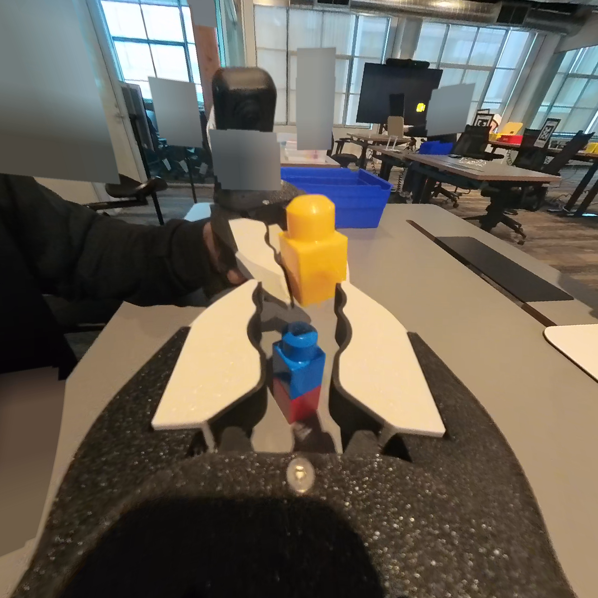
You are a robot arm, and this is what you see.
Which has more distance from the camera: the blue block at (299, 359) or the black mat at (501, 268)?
I'd go with the black mat.
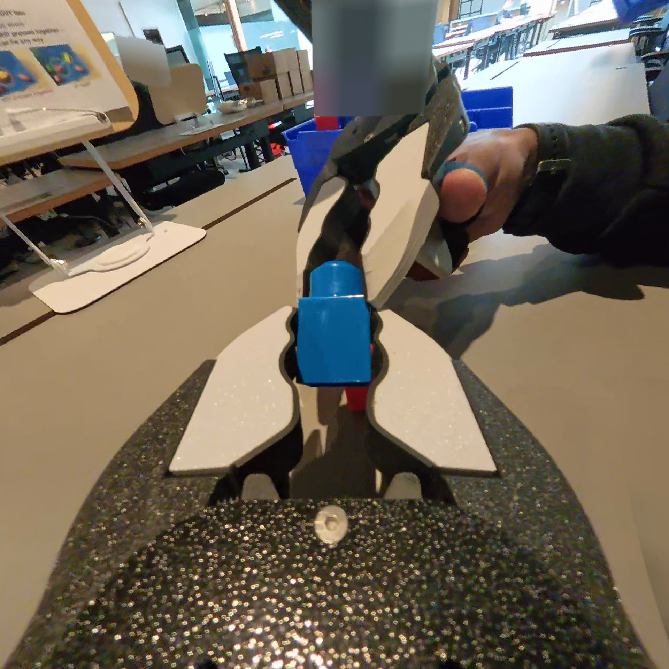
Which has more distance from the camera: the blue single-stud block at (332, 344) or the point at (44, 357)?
I'd go with the point at (44, 357).
